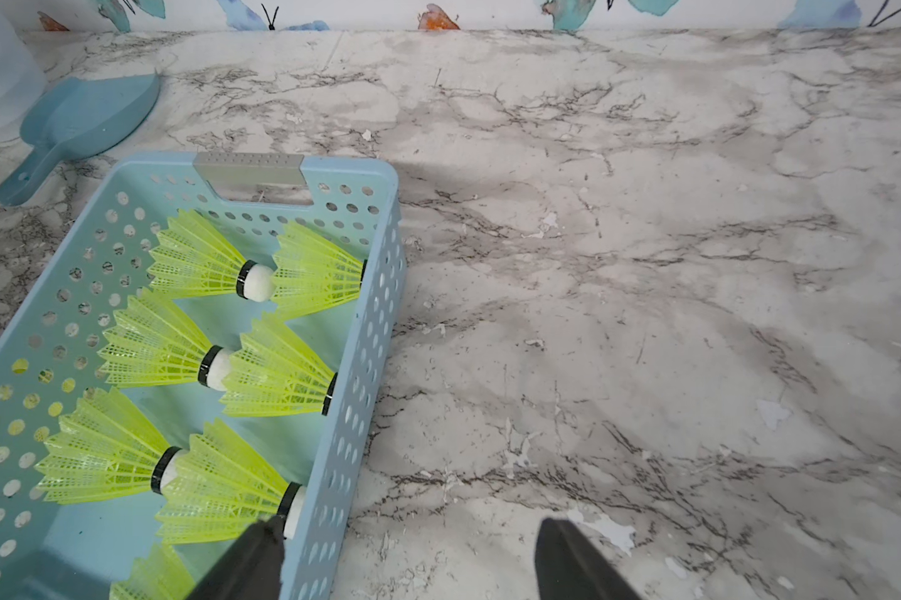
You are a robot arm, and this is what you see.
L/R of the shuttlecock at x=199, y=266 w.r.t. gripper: Left
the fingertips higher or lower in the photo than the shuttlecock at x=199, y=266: Lower
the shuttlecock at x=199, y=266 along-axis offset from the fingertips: 20.7 centimeters
